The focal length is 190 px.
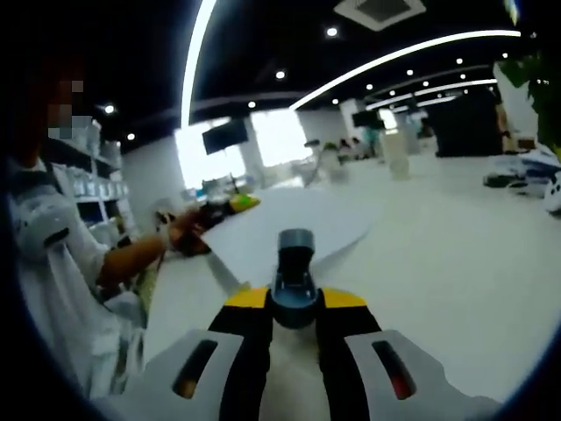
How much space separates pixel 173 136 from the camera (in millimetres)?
3824

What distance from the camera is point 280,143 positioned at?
5306mm

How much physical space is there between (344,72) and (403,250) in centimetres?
517.6

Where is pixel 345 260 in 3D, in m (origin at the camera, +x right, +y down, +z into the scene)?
(0.060, 0.063, 0.196)

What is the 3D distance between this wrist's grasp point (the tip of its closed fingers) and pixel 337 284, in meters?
0.05

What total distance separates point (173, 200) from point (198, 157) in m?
1.25

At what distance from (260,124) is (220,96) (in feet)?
5.12

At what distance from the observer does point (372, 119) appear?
150.37 inches

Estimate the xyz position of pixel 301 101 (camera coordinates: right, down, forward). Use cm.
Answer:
(32.5, -334.8, 541.5)

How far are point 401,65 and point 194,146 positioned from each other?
6028 mm

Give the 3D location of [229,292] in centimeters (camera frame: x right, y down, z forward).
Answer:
(-7.3, 10.2, 19.0)

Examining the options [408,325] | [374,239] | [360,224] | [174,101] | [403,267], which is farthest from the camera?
[174,101]

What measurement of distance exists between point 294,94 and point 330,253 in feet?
18.08

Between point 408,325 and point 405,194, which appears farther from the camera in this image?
point 405,194

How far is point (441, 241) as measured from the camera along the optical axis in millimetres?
155

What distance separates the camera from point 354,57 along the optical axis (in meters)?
3.07

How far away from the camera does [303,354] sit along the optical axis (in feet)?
0.31

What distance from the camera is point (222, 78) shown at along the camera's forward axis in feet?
9.93

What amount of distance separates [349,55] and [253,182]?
348.9 centimetres

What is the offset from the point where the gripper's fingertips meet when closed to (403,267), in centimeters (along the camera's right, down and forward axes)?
(9.5, 0.5, 1.9)

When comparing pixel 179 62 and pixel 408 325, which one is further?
pixel 179 62

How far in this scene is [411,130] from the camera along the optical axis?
153.1 centimetres

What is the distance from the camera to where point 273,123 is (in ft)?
17.07

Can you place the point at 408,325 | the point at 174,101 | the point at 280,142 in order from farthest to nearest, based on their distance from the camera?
the point at 280,142 > the point at 174,101 > the point at 408,325

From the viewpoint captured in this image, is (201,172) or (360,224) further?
(201,172)

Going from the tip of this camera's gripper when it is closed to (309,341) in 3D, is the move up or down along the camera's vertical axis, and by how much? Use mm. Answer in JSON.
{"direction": "down", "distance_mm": 42}

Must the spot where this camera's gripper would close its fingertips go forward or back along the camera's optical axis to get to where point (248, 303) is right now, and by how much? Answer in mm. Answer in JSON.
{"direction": "back", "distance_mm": 43}
